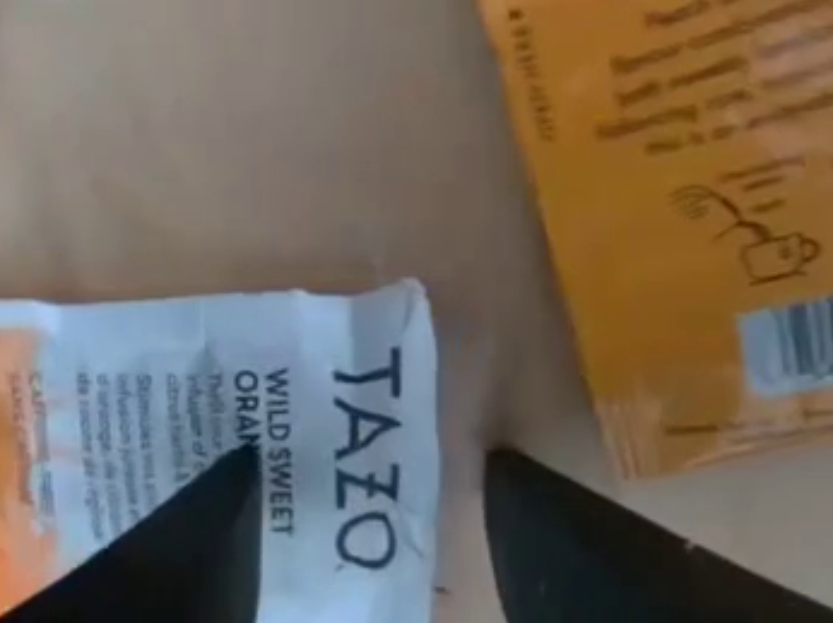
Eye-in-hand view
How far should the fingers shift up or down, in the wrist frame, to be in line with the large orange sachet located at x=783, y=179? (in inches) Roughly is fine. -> up by 2 in
